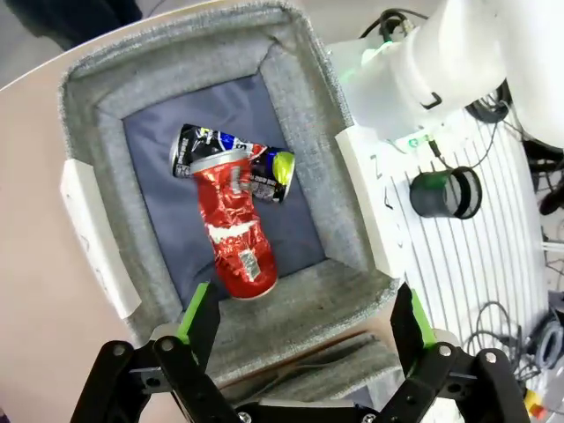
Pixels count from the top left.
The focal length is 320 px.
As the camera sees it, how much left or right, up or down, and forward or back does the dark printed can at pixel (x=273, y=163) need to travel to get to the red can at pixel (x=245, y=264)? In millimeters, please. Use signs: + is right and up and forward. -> -24, -89, -14
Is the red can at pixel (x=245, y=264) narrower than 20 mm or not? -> no
